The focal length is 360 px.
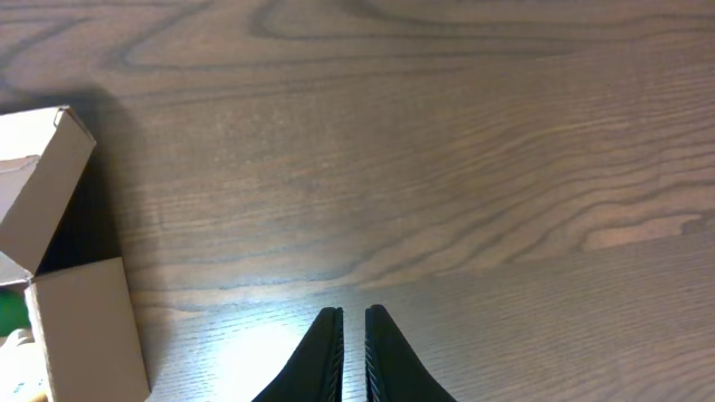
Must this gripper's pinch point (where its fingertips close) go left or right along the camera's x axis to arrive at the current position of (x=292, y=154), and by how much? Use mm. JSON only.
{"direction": "left", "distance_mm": 58}

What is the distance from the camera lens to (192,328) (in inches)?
13.28

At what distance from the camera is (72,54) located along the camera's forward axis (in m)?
0.33

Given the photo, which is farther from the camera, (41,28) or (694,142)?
(694,142)

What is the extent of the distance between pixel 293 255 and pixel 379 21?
234 mm

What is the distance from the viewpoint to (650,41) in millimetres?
349

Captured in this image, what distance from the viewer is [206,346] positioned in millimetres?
338

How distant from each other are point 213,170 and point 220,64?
9.9 centimetres

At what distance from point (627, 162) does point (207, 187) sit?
0.40 metres

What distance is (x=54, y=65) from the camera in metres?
0.33

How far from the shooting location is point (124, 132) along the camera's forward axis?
33.3 cm

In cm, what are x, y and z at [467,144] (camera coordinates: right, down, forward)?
(10.8, -5.2, 34.4)

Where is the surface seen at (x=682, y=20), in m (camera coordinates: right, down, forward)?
(0.318, -0.174, 0.350)

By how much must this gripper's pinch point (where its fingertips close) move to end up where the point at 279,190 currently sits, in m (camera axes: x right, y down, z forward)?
(-0.069, -0.043, 0.244)

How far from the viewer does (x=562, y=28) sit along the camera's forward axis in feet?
1.13

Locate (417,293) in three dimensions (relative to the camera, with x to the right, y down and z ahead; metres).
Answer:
(0.060, 0.089, 0.344)

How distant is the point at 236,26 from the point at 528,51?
10.94 inches

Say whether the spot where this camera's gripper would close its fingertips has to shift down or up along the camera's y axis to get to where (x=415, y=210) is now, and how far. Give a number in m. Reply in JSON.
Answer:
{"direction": "up", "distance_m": 0.024}

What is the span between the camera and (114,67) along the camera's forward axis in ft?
1.09

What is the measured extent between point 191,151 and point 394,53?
0.692 feet

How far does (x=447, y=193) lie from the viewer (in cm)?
34.4

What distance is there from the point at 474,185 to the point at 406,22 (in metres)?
0.17

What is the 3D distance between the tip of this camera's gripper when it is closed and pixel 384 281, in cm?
25.3
